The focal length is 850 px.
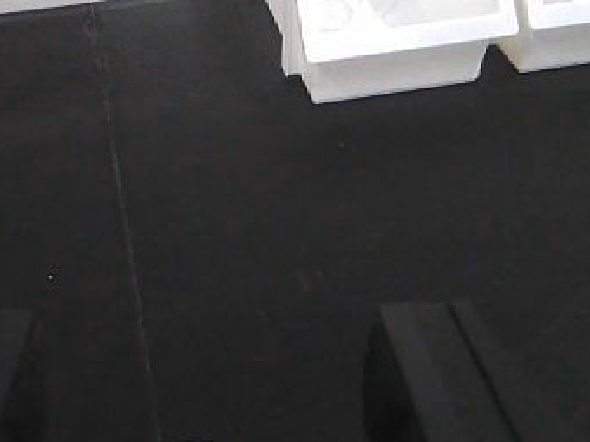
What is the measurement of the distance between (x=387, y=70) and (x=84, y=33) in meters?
0.265

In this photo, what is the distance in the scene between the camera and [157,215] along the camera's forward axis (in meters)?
0.547

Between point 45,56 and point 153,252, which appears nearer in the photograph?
point 153,252

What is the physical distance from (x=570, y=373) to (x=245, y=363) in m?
0.167

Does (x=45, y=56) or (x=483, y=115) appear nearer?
(x=483, y=115)

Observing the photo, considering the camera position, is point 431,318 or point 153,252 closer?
point 431,318

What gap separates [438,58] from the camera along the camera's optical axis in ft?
2.069

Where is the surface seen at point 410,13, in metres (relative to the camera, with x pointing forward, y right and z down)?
(0.708, 0.095, -0.172)

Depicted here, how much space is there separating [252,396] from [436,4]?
36.7 centimetres

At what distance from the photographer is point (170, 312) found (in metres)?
0.489

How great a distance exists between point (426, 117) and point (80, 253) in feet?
0.879

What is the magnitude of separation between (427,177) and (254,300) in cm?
15.7

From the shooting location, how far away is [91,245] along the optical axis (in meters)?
0.527

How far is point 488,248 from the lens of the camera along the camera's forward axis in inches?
21.00

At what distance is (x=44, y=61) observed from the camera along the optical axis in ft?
2.220

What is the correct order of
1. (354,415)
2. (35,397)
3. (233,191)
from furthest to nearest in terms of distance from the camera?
(233,191), (354,415), (35,397)

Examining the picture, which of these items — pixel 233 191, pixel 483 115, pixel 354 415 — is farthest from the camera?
pixel 483 115

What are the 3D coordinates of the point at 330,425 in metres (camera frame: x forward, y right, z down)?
(0.441, 0.017, 0.101)

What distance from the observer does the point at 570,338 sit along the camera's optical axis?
1.594ft

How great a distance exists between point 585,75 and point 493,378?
609 mm

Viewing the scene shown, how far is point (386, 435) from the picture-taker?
0.110 metres

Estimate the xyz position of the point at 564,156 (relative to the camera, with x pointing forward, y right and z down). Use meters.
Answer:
(0.598, 0.180, -0.044)

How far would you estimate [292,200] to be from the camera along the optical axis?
1.841 ft
